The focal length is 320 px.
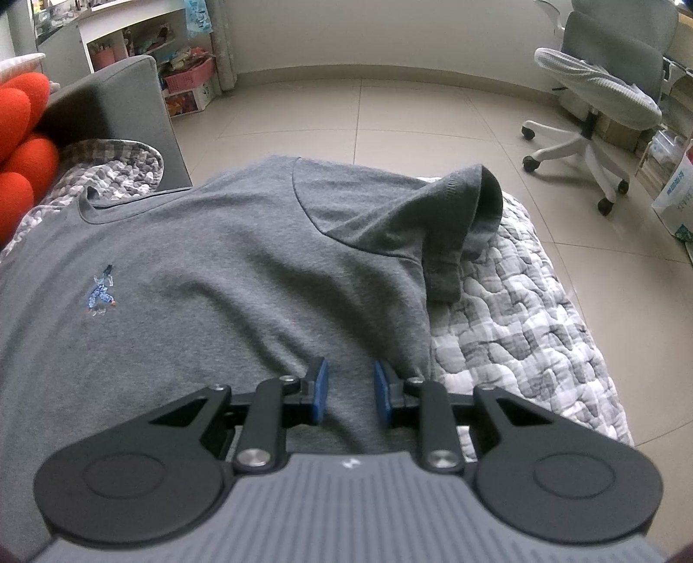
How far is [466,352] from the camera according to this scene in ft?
0.595

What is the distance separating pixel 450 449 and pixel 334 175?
25.9 centimetres

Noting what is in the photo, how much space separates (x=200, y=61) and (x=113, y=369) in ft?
6.206

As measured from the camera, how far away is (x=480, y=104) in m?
1.430

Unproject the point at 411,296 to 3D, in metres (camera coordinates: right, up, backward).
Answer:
(0.035, -0.005, -0.178)

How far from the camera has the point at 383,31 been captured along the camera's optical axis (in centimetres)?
139.5

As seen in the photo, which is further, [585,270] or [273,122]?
[273,122]

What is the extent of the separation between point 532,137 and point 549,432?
1.572 meters

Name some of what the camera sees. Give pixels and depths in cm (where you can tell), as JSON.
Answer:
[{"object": "chair", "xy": [607, 87]}, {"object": "floor", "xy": [433, 113], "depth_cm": 132.1}]

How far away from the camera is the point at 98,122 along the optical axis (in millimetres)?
374

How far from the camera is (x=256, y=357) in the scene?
0.175 m

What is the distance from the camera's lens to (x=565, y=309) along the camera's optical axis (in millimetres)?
210

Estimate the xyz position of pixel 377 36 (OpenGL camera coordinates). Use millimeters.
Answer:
(169, 1437, -1423)

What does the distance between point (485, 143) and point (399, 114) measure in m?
0.412

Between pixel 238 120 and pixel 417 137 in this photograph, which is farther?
pixel 238 120

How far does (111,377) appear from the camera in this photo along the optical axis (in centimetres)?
16.5

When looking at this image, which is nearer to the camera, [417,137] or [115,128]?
[115,128]

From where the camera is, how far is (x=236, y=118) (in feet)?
4.466
